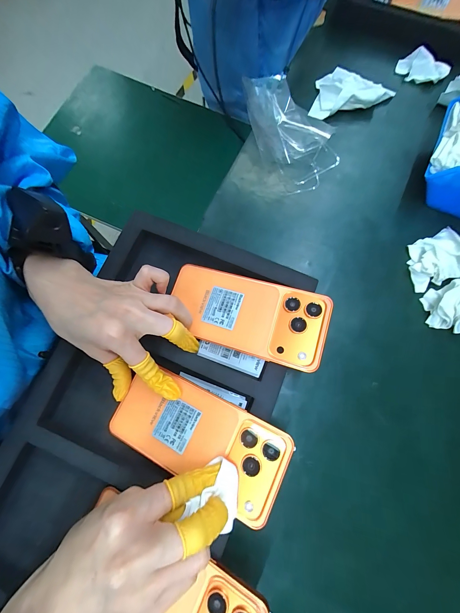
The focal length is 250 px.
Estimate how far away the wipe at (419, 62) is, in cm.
35.5
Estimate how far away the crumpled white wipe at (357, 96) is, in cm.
35.6
